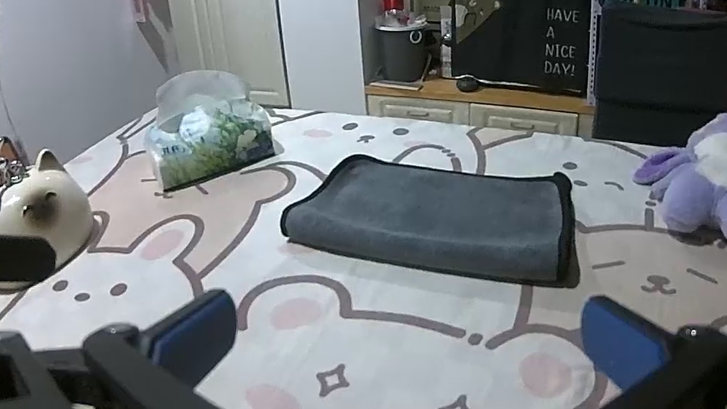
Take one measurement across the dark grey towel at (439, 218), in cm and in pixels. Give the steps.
True size ≈ 31.0 cm
Endpoints: (291, 205), (572, 231)
Size in pixels = √((572 - 291)² + (231 - 205)²) = 282 px
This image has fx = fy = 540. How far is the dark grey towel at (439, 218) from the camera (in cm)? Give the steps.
Depth = focal length × true size / size in pixels = 540 × 31.0 / 282 = 59.4 cm
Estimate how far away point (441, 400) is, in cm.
39.2
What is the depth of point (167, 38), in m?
1.387
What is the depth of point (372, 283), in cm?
52.1
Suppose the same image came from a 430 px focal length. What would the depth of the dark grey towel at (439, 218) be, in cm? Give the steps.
Depth = focal length × true size / size in pixels = 430 × 31.0 / 282 = 47.3 cm
